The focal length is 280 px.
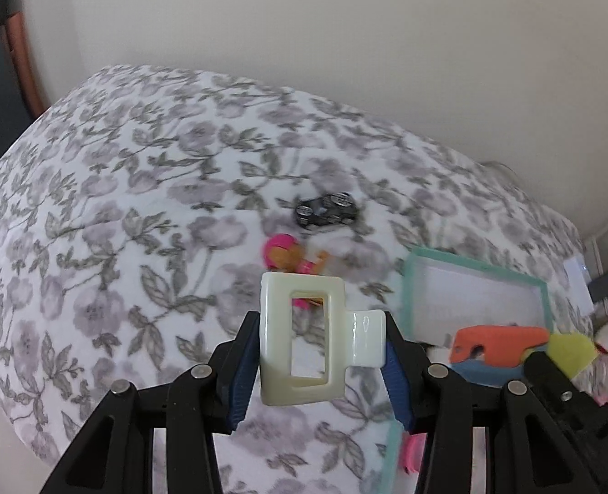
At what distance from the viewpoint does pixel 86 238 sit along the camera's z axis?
10.61 inches

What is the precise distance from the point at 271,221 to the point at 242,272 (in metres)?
0.067

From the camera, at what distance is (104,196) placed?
0.300 meters

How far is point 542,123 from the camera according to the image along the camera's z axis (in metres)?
0.326

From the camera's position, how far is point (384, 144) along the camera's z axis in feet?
1.332

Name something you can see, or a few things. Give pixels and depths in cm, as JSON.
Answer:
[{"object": "cream hair clip", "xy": [301, 340], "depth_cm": 25.3}]

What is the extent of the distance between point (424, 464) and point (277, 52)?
57.1 cm

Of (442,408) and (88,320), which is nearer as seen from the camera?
(442,408)

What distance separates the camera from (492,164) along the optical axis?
44.0 cm

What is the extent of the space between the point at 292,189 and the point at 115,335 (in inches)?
10.17

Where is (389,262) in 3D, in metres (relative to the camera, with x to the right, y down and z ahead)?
(0.097, 0.018, 0.305)

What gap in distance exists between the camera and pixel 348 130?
412mm

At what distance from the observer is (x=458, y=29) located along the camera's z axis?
0.933 feet

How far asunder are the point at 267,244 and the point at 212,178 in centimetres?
13.6

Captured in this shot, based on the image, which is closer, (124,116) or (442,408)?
(442,408)

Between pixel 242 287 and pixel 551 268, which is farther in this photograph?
pixel 551 268

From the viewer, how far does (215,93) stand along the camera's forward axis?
17.23 inches

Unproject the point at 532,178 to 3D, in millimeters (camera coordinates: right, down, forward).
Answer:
(461, -141, 413)
